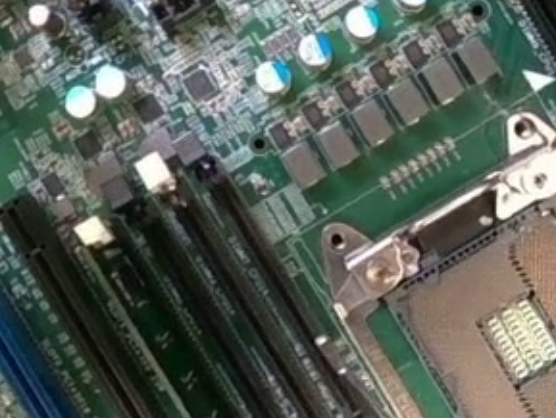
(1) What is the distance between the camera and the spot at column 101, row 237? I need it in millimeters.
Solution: Around 182 mm
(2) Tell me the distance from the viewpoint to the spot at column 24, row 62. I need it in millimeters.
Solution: Around 200 mm
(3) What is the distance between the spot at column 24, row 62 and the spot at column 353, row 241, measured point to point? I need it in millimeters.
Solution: Around 100 mm
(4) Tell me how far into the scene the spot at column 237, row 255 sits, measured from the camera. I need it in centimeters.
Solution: Around 20.2 cm
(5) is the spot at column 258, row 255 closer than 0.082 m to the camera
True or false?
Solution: False
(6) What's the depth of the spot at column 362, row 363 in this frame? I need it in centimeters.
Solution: Around 20.3 cm
